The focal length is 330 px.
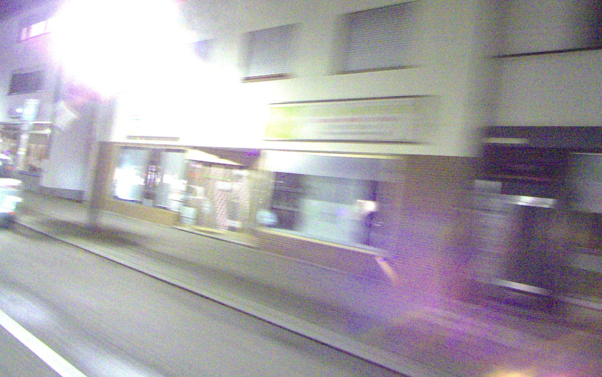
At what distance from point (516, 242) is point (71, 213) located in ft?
41.2

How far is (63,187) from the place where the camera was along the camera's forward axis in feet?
50.0

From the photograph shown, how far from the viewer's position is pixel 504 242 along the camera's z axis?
7.71 metres

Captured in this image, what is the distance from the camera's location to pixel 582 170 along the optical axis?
524 cm

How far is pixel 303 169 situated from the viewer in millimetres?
8007

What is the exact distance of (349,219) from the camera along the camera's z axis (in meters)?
7.98

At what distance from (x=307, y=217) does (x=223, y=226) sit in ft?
9.44

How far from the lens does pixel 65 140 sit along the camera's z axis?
15.2 meters

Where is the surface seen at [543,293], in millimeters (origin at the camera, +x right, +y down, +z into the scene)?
(5290, 2191, 7236)

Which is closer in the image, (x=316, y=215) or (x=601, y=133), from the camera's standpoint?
(x=601, y=133)

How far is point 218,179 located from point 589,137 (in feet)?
27.9

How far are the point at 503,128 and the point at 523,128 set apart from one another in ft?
0.93

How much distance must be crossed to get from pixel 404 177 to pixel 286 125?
3.18 m

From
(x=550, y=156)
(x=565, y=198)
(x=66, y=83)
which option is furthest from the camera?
(x=66, y=83)

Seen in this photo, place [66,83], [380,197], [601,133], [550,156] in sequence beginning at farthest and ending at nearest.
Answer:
[66,83]
[380,197]
[550,156]
[601,133]

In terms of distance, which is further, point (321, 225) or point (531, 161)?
point (321, 225)

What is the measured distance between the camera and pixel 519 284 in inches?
294

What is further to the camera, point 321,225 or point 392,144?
point 321,225

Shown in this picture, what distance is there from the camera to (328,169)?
7676 mm

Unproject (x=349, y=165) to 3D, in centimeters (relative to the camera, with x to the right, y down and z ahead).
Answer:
(107, -48, 740)

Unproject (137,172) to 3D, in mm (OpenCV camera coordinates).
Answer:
(-5745, -537, 11593)

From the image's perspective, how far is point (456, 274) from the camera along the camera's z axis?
6.04 metres

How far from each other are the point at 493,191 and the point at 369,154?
328 cm
